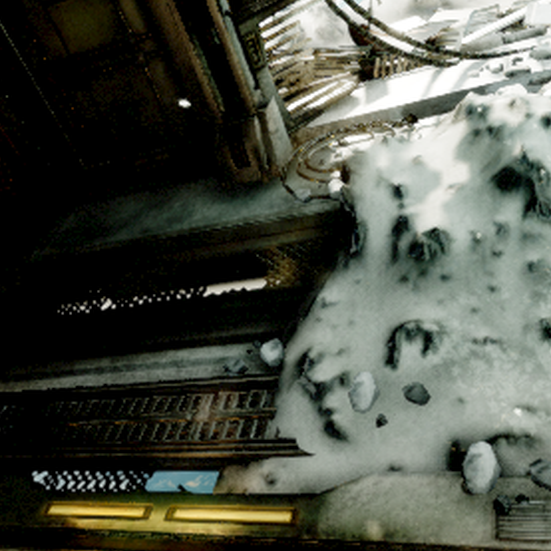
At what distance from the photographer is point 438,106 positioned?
173 inches

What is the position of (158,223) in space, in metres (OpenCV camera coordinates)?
(-0.83, -0.34, 4.48)

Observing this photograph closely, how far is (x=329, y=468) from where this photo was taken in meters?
2.84

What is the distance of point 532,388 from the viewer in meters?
2.75

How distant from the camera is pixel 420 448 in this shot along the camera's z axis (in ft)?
9.01

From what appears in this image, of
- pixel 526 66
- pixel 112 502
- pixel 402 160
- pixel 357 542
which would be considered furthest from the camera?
pixel 526 66

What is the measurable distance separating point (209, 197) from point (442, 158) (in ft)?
5.45

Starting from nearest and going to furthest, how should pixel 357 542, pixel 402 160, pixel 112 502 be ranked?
1. pixel 357 542
2. pixel 112 502
3. pixel 402 160

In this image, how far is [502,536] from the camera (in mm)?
2314

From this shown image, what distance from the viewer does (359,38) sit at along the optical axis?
20.3ft

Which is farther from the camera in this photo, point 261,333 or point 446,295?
point 261,333

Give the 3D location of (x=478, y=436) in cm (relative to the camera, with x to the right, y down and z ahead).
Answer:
(84, 68, 264)

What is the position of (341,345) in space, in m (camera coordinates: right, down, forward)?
(0.33, 0.37, 3.24)

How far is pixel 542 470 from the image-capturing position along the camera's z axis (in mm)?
2416

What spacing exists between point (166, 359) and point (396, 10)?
199 inches

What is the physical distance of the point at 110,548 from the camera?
115 inches

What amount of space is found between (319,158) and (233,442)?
2.12 m

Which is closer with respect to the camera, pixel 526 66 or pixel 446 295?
pixel 446 295

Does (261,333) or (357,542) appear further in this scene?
(261,333)

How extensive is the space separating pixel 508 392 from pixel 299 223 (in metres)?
1.64

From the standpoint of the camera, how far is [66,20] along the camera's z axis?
14.7ft

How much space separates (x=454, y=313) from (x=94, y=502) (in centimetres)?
202

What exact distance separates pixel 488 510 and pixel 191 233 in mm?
2530
